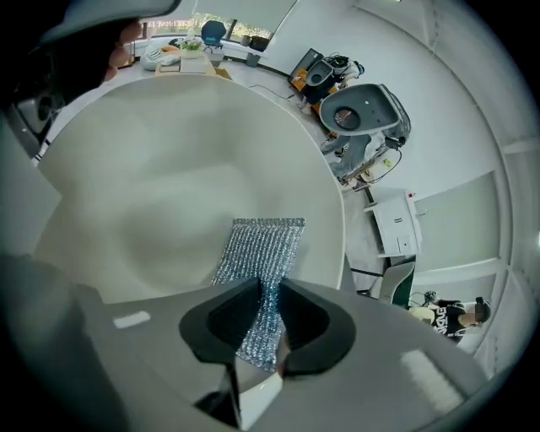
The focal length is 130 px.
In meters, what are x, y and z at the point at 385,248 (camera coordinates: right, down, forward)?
(2.068, 0.576, 1.826)

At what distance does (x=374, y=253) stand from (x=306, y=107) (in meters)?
2.897

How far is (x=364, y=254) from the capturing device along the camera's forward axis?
1699mm

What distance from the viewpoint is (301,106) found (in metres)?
1.943

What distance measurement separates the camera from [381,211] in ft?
5.751

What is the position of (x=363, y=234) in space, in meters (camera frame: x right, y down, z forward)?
(1.484, 0.280, 1.790)

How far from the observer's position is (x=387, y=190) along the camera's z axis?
183.8 centimetres

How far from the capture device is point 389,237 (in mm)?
1724

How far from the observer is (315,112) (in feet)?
6.907

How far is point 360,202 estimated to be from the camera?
1.963 meters

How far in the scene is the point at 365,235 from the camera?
5.963 ft

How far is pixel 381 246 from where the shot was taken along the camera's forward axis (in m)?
2.039

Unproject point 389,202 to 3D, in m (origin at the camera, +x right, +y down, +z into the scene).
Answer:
(1.895, -0.237, 1.607)
